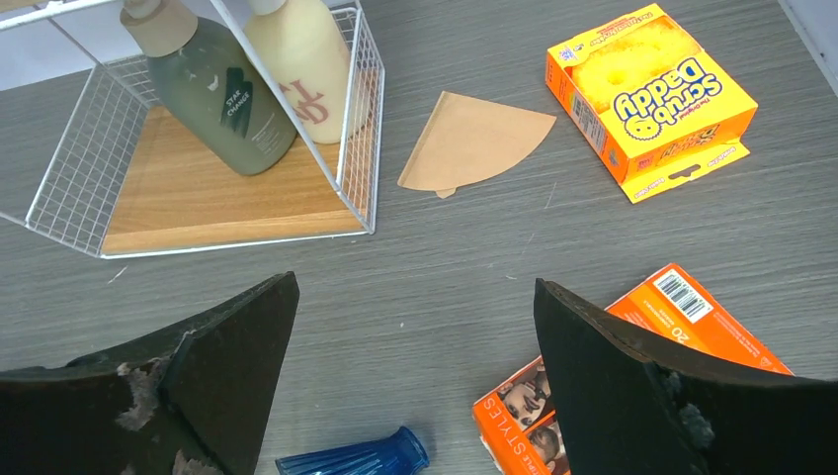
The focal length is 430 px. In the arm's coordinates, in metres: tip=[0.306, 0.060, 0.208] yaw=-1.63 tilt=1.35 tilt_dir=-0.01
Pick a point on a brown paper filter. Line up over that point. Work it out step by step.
Brown paper filter: pixel (481, 134)
Going straight down, the gripper lands at: (481, 375)
Gap right in the picture ~ 0.016 m
Gap up in the picture ~ 0.218 m
Picture right, in the arm's axes = (cos(yaw), sin(yaw)) = (cos(-1.63), sin(-1.63)) = (-0.059, -0.998)
Picture up, in the arm's axes = (-sin(yaw), cos(yaw)) = (0.998, -0.059)
Move = gap right * picture right + gap up * picture up = 0.016 * (-0.059, -0.998) + 0.218 * (0.998, -0.059) = (0.217, -0.029) m
Target = tip + move = (0.306, 0.060) + (0.217, -0.029) = (0.523, 0.031) m
Distance to move = sqrt(0.217**2 + (-0.029)**2) = 0.219 m
Lined up to begin with (within 0.02 m)? 0.219 >= 0.02, so no
